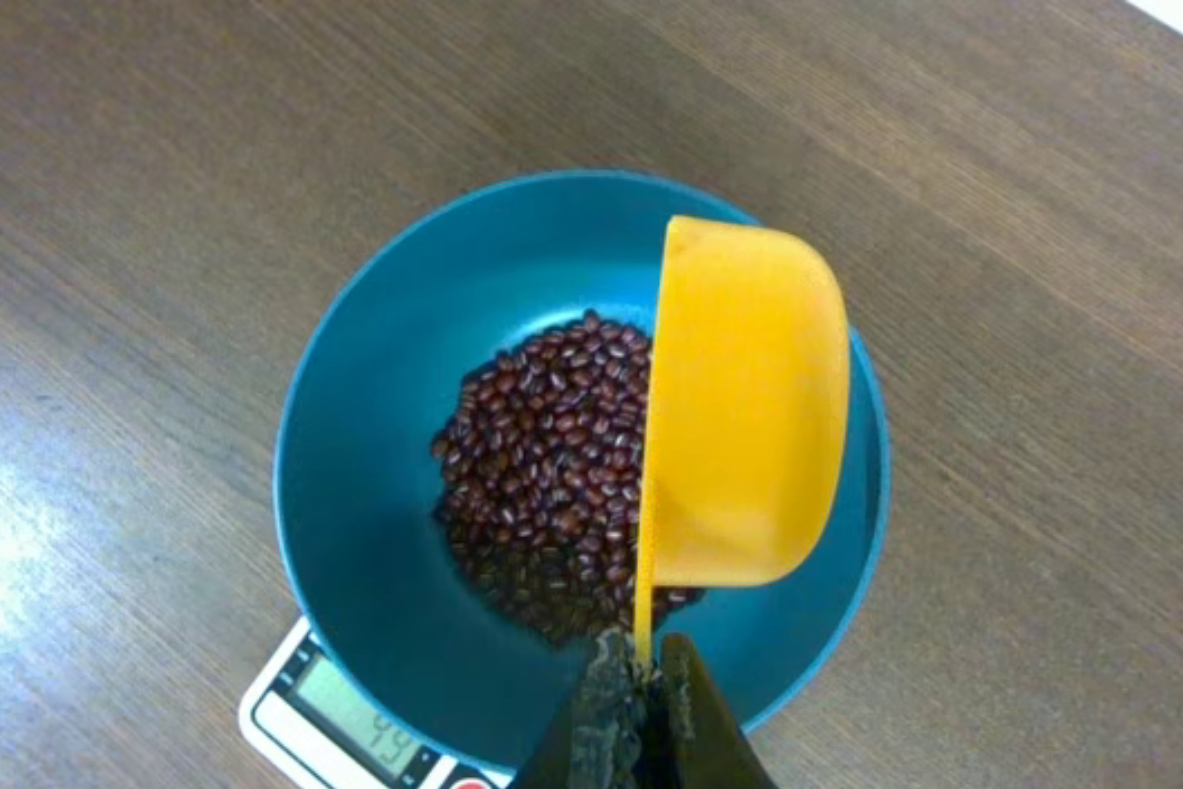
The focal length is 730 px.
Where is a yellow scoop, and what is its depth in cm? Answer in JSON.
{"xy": [745, 416], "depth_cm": 10.2}
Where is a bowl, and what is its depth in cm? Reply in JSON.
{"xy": [537, 249], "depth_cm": 24.1}
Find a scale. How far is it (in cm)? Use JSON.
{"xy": [349, 756], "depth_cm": 26.3}
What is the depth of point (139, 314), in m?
0.316
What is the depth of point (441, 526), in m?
0.251
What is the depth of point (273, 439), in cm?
30.4
